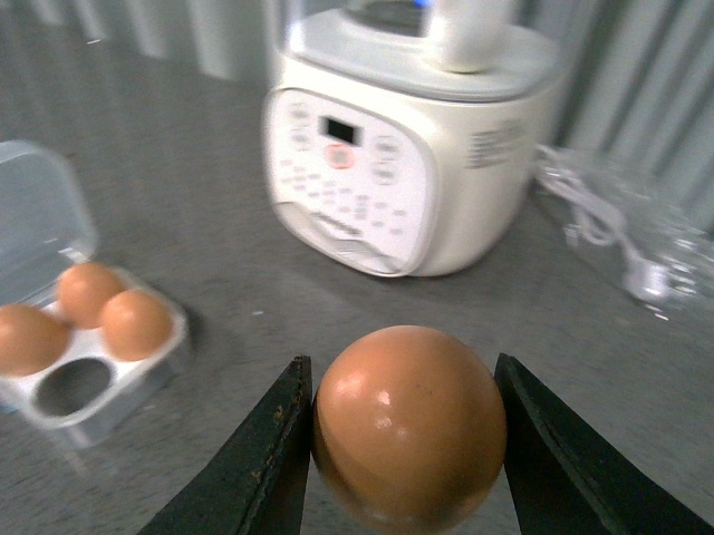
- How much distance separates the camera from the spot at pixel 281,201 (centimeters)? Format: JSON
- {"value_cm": 37.4}
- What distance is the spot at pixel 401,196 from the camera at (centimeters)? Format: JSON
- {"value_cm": 29.7}
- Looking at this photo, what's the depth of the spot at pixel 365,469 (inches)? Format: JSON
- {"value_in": 3.1}
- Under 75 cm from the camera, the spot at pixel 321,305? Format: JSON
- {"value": true}
